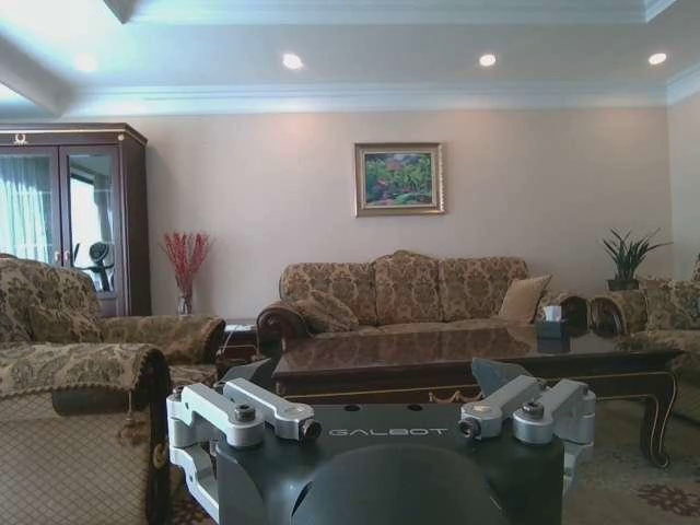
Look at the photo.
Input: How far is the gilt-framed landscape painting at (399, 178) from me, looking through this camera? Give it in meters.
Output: 3.712 meters or so.
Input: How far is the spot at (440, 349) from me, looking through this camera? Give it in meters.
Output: 1.934 meters or so.
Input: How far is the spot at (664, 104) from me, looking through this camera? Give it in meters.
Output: 3.891 meters or so.
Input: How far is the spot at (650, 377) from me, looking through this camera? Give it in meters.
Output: 1.741 meters or so.
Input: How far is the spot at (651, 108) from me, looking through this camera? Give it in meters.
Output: 3.885 meters or so.
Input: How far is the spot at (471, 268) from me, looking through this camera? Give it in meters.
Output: 3.452 meters or so.
